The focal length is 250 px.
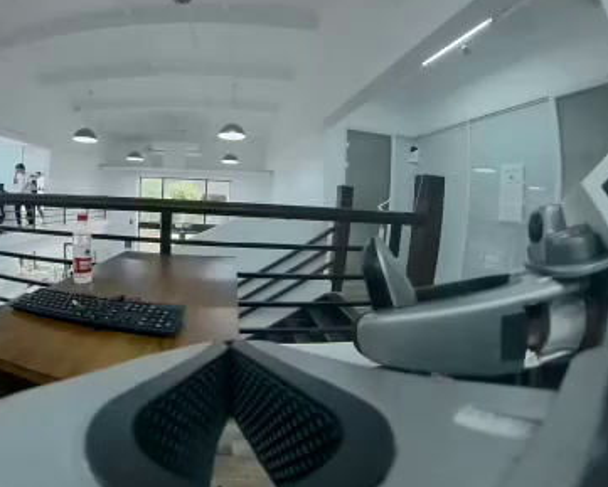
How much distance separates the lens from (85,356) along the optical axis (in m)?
0.314

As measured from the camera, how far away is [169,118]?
514.0 cm

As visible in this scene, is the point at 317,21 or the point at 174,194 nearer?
the point at 317,21

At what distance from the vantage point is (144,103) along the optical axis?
4.197 meters

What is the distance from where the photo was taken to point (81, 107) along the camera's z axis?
3.703 metres

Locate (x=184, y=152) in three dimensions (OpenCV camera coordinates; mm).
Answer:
(-3048, -2423, 5901)

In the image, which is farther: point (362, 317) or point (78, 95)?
point (78, 95)

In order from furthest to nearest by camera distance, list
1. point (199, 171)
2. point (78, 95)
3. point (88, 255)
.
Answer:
1. point (199, 171)
2. point (78, 95)
3. point (88, 255)

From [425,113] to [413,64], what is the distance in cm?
226.0

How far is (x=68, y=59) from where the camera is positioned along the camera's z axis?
2346 mm

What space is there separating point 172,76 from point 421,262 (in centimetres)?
479.7

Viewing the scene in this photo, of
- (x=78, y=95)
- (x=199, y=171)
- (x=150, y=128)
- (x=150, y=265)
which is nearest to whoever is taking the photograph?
(x=150, y=265)

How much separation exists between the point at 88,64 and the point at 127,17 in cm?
142.1

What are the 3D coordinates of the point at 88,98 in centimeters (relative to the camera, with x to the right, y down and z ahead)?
(-431.9, -309.3, 352.7)

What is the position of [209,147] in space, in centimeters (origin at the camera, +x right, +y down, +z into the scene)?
(-240.4, -257.7, 613.1)

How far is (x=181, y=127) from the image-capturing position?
549.7cm

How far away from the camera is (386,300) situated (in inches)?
5.45

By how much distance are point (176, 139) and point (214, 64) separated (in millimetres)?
2776

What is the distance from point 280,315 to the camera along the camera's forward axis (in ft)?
9.253

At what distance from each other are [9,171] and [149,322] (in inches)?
235.07

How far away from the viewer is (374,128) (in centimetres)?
414.7

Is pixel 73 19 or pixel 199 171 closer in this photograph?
pixel 73 19

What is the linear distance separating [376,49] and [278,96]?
3.288 m
